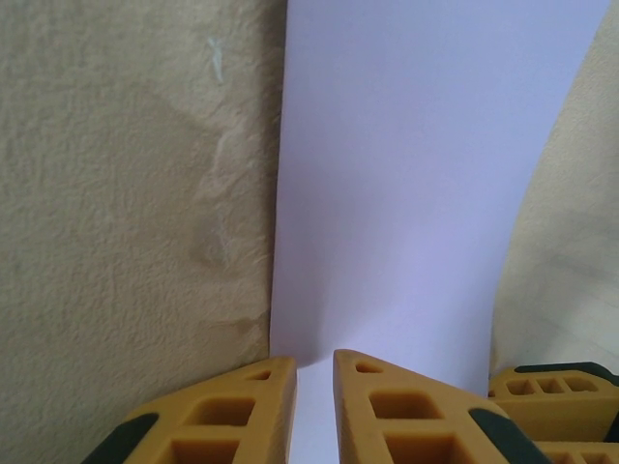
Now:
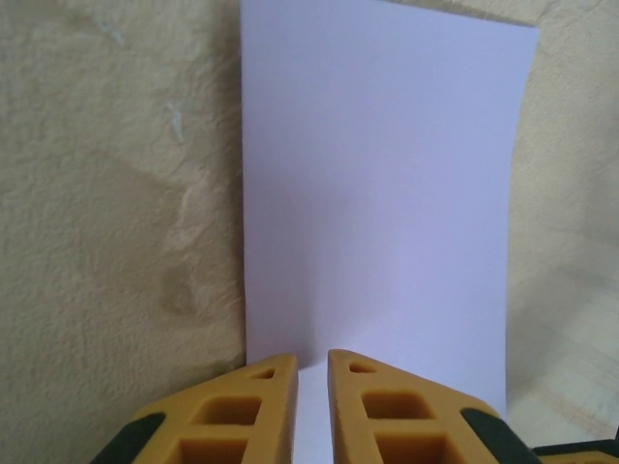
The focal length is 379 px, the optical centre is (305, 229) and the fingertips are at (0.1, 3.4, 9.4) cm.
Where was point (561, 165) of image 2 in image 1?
[587, 145]
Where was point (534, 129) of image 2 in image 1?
[564, 104]
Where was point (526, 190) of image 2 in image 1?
[550, 169]
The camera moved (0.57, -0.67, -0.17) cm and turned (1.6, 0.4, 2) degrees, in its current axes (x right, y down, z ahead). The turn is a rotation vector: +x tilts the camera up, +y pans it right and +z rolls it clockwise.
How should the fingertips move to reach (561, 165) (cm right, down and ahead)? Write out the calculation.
In image 1: (587, 145)
Lens distortion: small
Without the rotation = (587, 145) rotated by (-1.6, -0.4, -2) degrees = (578, 147)
Shift in y = 147 − 165 = -18 px
Pixels from centre = 147 − 229 = -82 px
Depth = (focal length × move down − pixels from centre × move ahead) / shift = (379 × (-0.67) − (-82) × (-0.17)) / (-18) = (-253.93 − 13.94) / (-18) = -267.87 / (-18) = 14.9 cm
Right of the camera = (x − centre x) × depth / focal length = (561 − 305) × 14.9 / 379 = 10.1 cm
Down from the camera = (y − centre y) × depth / focal length = (165 − 229) × 14.9 / 379 = -2.5 cm
From the fingertips = (right, down, depth) − fingertips = (10.1, -2.5, 14.9) − (0.1, 3.4, 9.4) = (10.0, -5.9, 5.5) cm
Is that point where the fingertips would close? no
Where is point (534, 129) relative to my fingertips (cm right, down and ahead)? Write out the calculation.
In image 1: (564, 104)
Lens distortion: small
Without the rotation = (564, 104) rotated by (-1.6, -0.4, -2) degrees = (554, 107)
Shift in y = 107 − 129 = -22 px
Pixels from centre = 107 − 229 = -122 px
Depth = (focal length × move down − pixels from centre × move ahead) / shift = (379 × (-0.67) − (-122) × (-0.17)) / (-22) = (-253.93 − 20.74) / (-22) = -274.67 / (-22) = 12.5 cm
Right of the camera ≈ 7.7 cm
Down from the camera ≈ -3.4 cm
From the fingertips = (right, down, depth) − fingertips = (7.7, -3.4, 12.5) − (0.1, 3.4, 9.4) = (7.6, -6.8, 3.1) cm
Is that point where the fingertips would close? no
